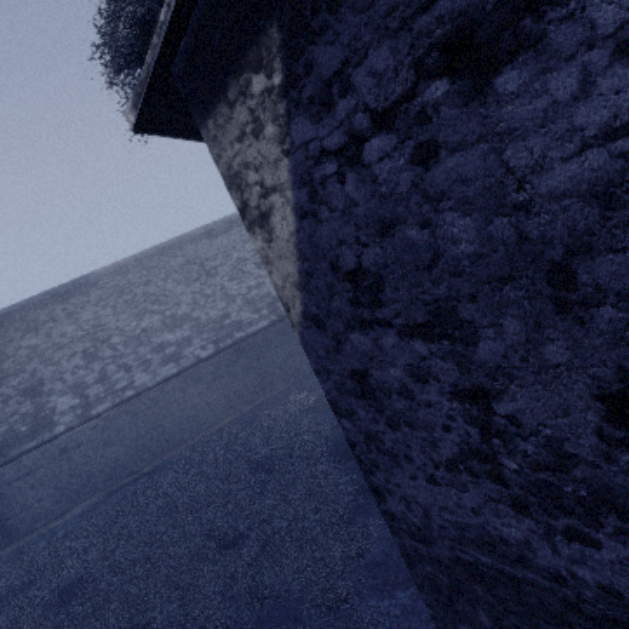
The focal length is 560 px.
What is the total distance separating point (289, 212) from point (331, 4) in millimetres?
1773

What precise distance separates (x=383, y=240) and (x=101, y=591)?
1158cm

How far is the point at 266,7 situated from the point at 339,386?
3.25 m

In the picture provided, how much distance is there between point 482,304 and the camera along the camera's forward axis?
329 cm

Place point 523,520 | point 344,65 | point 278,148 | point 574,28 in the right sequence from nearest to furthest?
point 574,28 → point 344,65 → point 523,520 → point 278,148

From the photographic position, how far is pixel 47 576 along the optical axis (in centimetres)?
1428

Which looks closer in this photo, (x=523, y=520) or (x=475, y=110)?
(x=475, y=110)

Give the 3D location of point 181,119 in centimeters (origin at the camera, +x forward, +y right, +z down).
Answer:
(607, -153, -224)

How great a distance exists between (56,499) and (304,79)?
2218 centimetres

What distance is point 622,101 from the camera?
7.19ft

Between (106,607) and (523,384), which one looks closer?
(523,384)

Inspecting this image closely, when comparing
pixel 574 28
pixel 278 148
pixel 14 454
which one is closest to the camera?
pixel 574 28

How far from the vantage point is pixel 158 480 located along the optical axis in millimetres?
18441

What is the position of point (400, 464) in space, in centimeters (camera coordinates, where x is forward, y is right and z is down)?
(499, 70, 127)

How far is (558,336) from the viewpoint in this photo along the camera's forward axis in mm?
2963

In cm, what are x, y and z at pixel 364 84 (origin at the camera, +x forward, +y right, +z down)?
(322, 27, -135)

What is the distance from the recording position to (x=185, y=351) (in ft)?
80.3

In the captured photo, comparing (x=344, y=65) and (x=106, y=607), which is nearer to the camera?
(x=344, y=65)

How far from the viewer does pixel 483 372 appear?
11.7ft

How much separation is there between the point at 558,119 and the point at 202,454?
1831 centimetres

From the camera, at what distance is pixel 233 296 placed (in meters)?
27.1

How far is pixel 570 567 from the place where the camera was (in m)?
3.74

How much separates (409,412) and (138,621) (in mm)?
8814
